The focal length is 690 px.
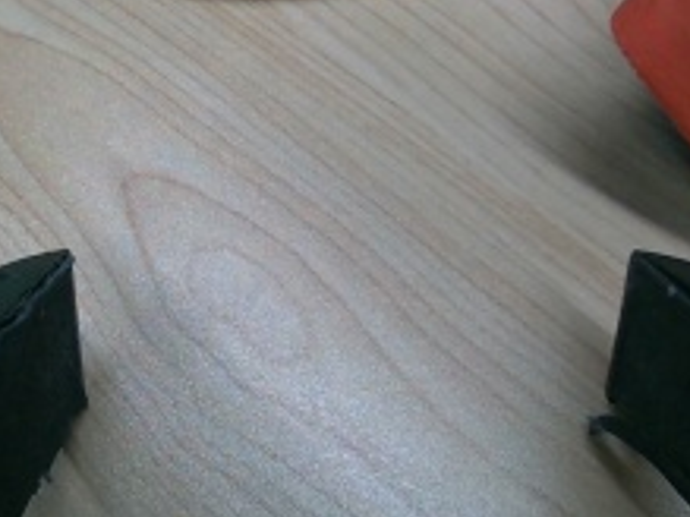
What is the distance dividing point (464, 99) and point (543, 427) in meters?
0.061

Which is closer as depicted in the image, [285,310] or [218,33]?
[285,310]

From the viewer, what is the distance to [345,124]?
0.125 m

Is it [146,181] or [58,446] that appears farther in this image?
[146,181]

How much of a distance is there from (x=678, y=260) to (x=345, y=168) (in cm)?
5.5

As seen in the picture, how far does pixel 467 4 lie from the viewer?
14.2 centimetres

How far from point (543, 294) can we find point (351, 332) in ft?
0.103

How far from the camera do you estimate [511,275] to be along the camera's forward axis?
113 millimetres

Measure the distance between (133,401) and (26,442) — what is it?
0.092 feet

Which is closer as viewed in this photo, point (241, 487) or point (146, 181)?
point (241, 487)

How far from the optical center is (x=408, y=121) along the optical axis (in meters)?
0.127

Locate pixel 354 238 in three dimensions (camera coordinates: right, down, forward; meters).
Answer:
(0.001, -0.003, 0.114)

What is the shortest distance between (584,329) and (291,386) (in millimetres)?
46

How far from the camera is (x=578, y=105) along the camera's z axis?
13.1cm

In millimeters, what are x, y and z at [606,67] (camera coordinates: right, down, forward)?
(50, -37, 136)

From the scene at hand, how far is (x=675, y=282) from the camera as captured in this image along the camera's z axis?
0.266 ft

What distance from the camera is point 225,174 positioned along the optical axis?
0.389ft

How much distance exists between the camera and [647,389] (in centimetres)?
8.6

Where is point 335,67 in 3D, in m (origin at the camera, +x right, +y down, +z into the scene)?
(-0.002, -0.037, 0.132)

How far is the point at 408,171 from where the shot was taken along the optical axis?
4.77 inches

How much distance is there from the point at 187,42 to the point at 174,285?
53 mm
